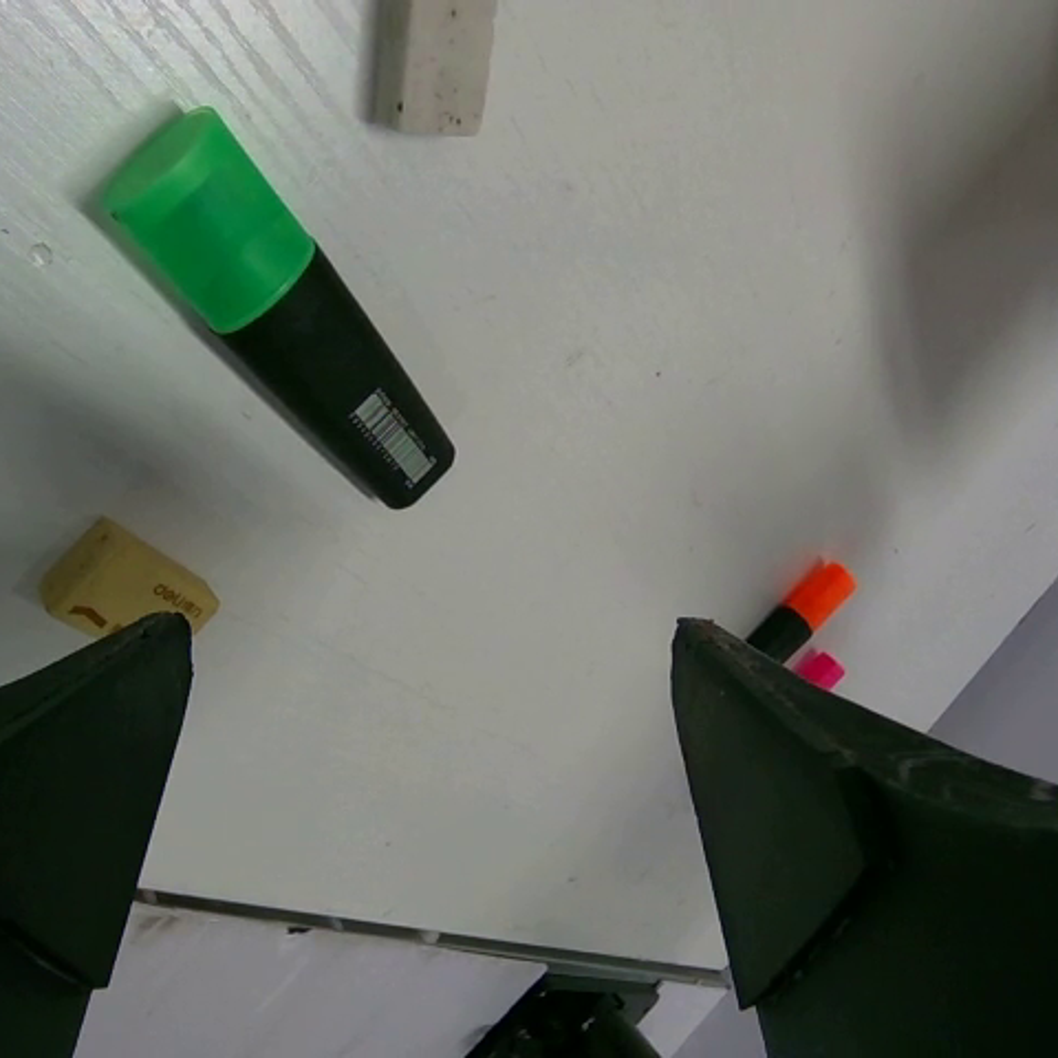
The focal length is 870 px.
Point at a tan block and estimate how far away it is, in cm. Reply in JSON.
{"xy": [128, 583], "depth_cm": 18.7}
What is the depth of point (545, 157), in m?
0.21
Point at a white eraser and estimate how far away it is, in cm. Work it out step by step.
Pixel: (435, 54)
Opposite edges: (369, 68), (488, 68)
Apparent size = 488 - 369 = 119 px
Physical size ≈ 2.4 cm
Distance from the camera = focal length * physical size / apparent size = 870 * 2.4 / 119 = 17.5 cm
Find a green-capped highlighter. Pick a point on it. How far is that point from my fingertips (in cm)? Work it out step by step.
Where the fingertips would meet: at (426, 635), depth ≈ 14.9 cm
Green-capped highlighter: at (281, 309), depth ≈ 17.1 cm
Ahead = object depth - fingertip depth = 17.1 - 14.9 = 2.2 cm
Right of the fingertips ≈ -2.9 cm
Down from the fingertips ≈ -6.2 cm
Total distance = sqrt(ahead^2 + right^2 + down^2) = sqrt(2.2^2 + (-2.9)^2 + (-6.2)^2) = 7.2 cm
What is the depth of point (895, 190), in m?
0.30
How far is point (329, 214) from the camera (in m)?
0.18
